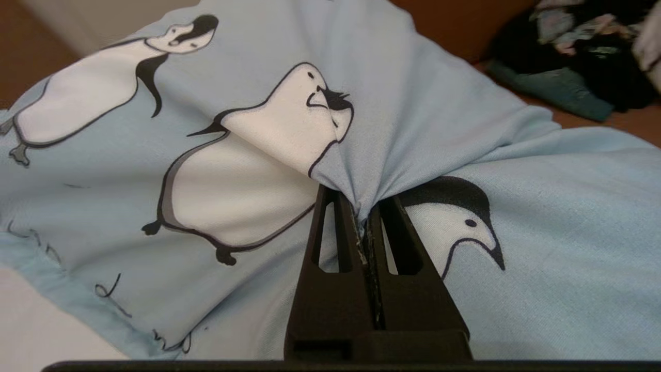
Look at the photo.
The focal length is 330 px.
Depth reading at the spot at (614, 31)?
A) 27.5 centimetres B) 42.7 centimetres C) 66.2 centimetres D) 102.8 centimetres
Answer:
C)
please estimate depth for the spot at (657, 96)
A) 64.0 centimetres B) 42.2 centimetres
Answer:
A)
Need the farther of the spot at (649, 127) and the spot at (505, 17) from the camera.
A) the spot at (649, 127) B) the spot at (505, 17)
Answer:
B)
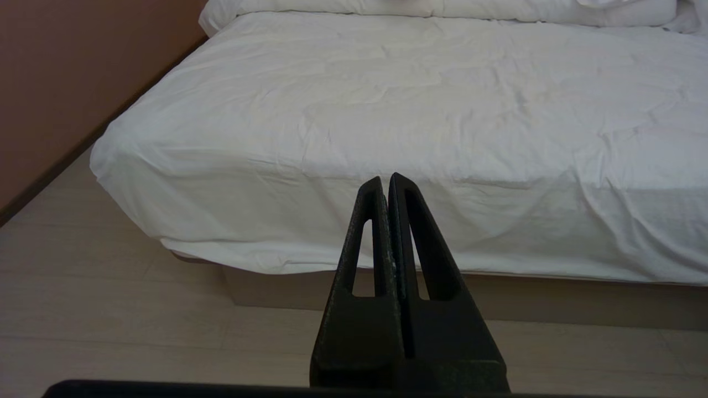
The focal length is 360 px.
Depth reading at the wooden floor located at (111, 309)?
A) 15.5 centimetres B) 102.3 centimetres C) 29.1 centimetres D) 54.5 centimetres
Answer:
B)
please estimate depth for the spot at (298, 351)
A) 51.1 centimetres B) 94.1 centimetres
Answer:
B)
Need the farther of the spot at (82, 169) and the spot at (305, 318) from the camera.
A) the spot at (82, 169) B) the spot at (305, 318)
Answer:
A)
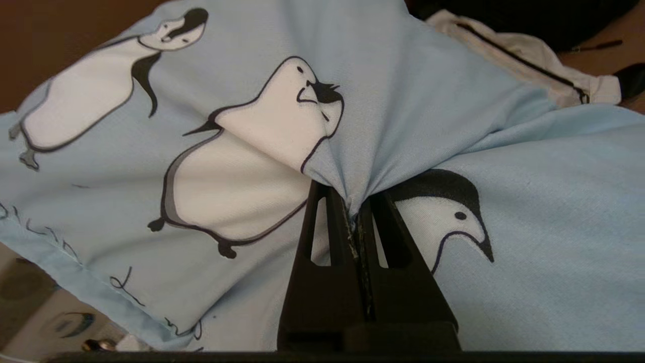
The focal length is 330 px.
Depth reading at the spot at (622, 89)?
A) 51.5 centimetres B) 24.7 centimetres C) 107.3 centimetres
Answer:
A)
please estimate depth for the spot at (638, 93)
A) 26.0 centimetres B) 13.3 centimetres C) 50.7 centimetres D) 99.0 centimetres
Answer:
C)
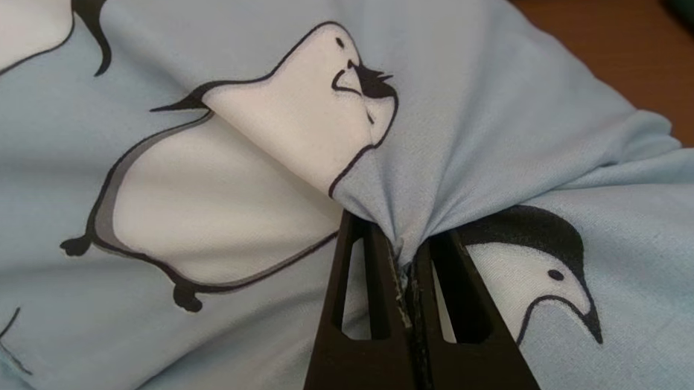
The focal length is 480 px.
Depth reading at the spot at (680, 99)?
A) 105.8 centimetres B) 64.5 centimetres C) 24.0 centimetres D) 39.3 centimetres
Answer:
B)
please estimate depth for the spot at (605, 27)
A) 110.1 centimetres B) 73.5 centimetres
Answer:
B)
